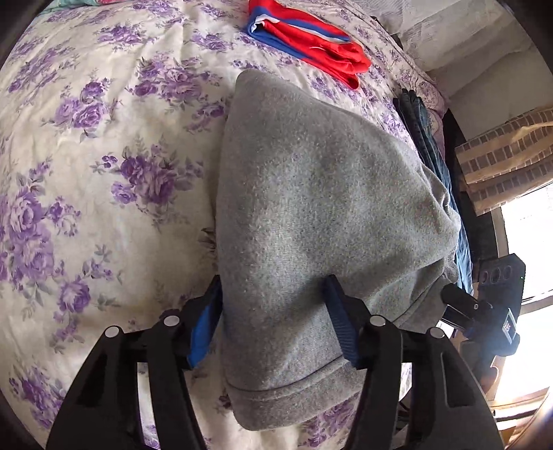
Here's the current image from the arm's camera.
the depth at the purple-flowered bedspread at [103, 172]? Use a full sentence. The camera is separated from the purple-flowered bedspread at [103, 172] by 9.2 centimeters.
Of the spot at [162, 307] and the spot at [412, 104], which sits deeper in the scene? Use a full sentence. Of the spot at [162, 307] and the spot at [412, 104], the one sitting further away is the spot at [412, 104].
Report the depth value at the spot at [400, 96]. Use a full sentence. From where the picture was taken, the spot at [400, 96] is about 51.0 centimeters away.
Between the spot at [290, 355] and the spot at [382, 109], what's closest to the camera? Use a full sentence. Of the spot at [290, 355] and the spot at [382, 109], the one in front from the camera's view is the spot at [290, 355].
How far does the camera sit from the folded grey sweatpants at [311, 207]? Use a full sentence. The folded grey sweatpants at [311, 207] appears at a camera distance of 11.3 centimeters.
Find the real distance, not the image one, between the folded grey sweatpants at [311, 207] and the spot at [412, 104]. Use a full sentence. As the crow flies, the folded grey sweatpants at [311, 207] to the spot at [412, 104] is 64.4 centimeters.
